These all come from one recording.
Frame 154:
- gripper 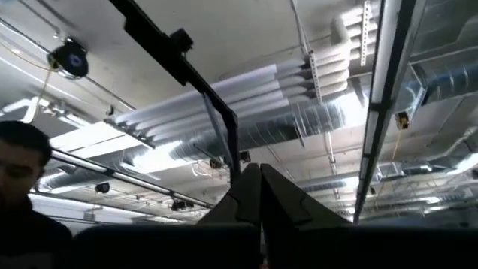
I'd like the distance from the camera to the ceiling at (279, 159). 12.0 feet
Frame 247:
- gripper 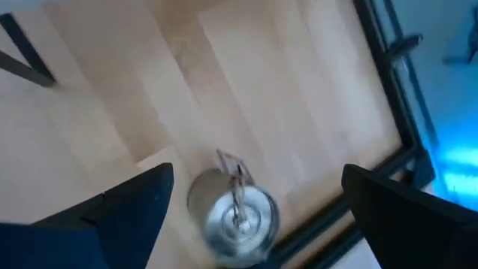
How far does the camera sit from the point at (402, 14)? 1.3 feet
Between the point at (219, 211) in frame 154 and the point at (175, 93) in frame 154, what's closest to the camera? The point at (219, 211) in frame 154
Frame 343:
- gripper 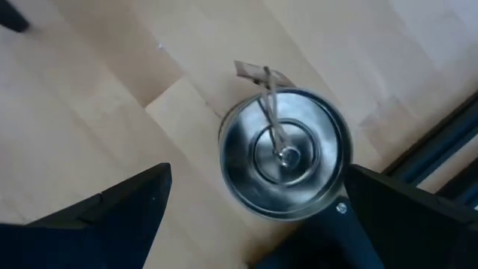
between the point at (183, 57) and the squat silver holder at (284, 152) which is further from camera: The point at (183, 57)
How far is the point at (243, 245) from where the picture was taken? 0.8 feet
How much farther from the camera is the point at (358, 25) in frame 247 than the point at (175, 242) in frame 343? 0.5 feet
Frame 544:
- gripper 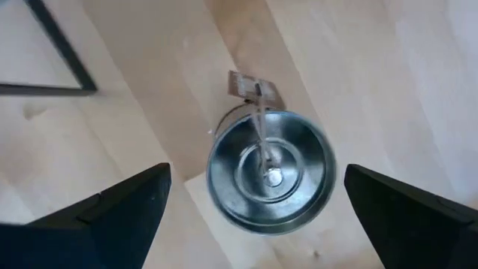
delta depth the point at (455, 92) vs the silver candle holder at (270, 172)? 0.3 feet
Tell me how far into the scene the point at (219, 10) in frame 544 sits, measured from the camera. 0.7 feet
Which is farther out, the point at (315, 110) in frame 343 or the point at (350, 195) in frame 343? The point at (315, 110) in frame 343
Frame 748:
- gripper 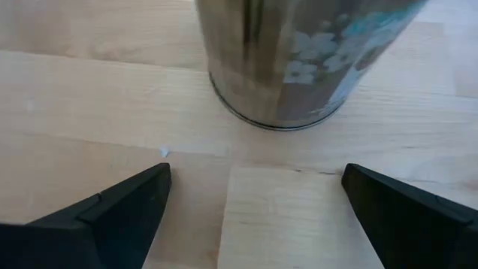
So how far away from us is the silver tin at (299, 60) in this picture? 0.2 feet
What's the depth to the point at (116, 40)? 0.4 feet
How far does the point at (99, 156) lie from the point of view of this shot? 0.4 feet
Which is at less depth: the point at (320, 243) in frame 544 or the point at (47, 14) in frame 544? The point at (47, 14) in frame 544
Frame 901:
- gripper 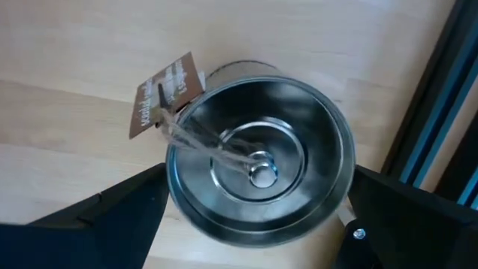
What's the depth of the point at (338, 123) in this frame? 0.3 feet
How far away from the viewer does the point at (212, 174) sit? 0.3 feet
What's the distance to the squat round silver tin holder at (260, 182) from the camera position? 0.3 feet
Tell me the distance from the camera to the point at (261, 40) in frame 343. 0.7 feet
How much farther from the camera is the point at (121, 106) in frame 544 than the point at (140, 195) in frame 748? 0.4 feet
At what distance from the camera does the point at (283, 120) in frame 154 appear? 7.9 feet
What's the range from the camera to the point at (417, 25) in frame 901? 0.5 feet
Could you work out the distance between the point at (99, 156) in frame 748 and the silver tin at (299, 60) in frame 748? 0.3 feet
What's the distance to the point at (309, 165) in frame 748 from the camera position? 0.4 feet
